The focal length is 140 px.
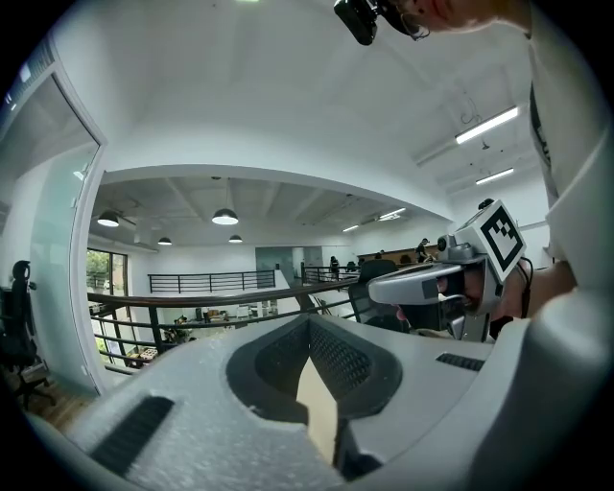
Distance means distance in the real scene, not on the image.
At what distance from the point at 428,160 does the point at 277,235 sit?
6801 mm

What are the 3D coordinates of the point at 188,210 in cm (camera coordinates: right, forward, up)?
(-463.2, 457.6, 131.5)

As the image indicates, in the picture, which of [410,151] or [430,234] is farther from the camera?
[430,234]

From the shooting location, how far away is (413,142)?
2700mm

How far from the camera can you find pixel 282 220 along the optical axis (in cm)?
758.4

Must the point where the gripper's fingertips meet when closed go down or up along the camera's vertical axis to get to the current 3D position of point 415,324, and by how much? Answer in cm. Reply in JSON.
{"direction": "down", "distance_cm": 5.5}

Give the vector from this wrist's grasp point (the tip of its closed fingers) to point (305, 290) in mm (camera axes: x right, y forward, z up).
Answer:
(-37, 1290, -402)

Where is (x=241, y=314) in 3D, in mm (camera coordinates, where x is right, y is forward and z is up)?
(-4264, 8187, -4431)

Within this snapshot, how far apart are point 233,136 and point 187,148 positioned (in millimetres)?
501

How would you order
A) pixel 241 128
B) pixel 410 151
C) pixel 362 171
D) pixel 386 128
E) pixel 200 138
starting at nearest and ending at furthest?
pixel 200 138 < pixel 241 128 < pixel 362 171 < pixel 386 128 < pixel 410 151

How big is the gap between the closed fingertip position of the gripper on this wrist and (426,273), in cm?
11.2

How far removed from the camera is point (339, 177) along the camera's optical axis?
1747 millimetres

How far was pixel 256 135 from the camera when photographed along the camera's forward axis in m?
1.37

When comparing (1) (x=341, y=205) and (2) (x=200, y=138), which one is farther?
(1) (x=341, y=205)

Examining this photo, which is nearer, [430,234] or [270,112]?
[270,112]

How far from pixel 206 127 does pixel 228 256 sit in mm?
6182

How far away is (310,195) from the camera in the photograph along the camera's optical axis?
5244 mm

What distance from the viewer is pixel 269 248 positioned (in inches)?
287.48

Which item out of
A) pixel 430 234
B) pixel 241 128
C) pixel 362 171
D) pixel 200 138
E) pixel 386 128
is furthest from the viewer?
pixel 430 234

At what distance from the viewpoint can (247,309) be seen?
27.462 feet

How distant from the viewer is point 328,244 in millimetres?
8622

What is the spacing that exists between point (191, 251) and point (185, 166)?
20.652 feet

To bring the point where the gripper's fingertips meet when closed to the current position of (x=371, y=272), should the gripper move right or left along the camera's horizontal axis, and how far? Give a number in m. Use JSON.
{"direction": "right", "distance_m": 0.529}

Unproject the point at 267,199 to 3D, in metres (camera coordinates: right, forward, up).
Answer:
(-1.582, 5.296, 1.710)

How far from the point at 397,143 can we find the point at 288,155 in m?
3.12

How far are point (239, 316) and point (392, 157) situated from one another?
34.600ft

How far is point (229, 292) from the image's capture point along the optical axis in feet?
20.27
